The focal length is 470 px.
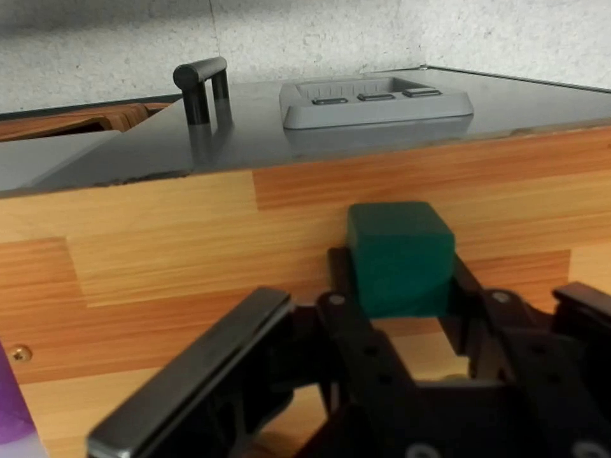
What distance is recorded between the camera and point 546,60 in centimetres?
72.5

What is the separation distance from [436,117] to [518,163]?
4.29 inches

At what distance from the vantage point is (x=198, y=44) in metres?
0.703

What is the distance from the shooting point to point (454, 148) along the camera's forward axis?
0.164 m

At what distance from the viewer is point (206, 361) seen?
3.90 inches

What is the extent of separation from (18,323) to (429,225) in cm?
15.8

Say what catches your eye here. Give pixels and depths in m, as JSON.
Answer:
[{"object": "green block", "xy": [405, 270], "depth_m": 0.142}]

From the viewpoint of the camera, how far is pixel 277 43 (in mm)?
704

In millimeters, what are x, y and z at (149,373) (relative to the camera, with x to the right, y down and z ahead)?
(-64, 59, 192)

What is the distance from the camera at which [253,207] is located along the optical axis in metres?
0.168

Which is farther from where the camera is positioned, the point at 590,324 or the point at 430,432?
the point at 590,324

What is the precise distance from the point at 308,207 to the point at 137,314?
79 mm

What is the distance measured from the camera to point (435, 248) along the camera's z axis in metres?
0.140

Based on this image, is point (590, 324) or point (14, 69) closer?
point (590, 324)

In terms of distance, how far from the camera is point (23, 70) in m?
0.707

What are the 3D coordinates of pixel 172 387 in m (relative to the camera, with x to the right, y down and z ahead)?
(-0.026, 0.031, 0.091)

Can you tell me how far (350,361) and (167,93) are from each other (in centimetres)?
71.1
